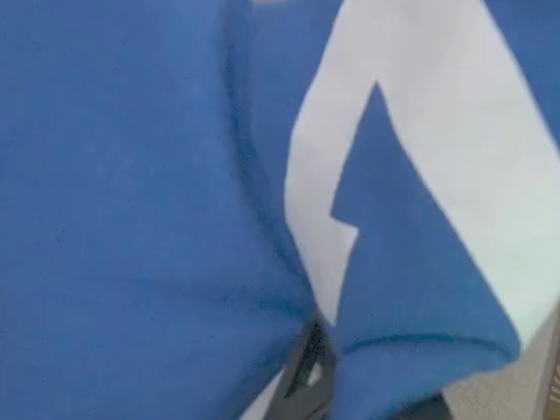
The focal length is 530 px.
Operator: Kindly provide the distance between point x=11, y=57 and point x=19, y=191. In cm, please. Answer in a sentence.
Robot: The Euclidean distance from point x=11, y=57 to point x=19, y=191 measures 3 cm.
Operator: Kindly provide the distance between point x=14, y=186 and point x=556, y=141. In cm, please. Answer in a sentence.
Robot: The Euclidean distance from point x=14, y=186 to point x=556, y=141 measures 11 cm.
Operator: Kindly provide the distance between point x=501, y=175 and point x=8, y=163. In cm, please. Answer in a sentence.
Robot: The Euclidean distance from point x=501, y=175 to point x=8, y=163 measures 10 cm.
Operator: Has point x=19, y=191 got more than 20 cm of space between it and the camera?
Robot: no
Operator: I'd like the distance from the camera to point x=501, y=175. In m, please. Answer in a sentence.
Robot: The range from the camera to point x=501, y=175 is 0.06 m.
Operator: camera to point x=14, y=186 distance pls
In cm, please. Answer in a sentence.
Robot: Measured from the camera, point x=14, y=186 is 12 cm away.
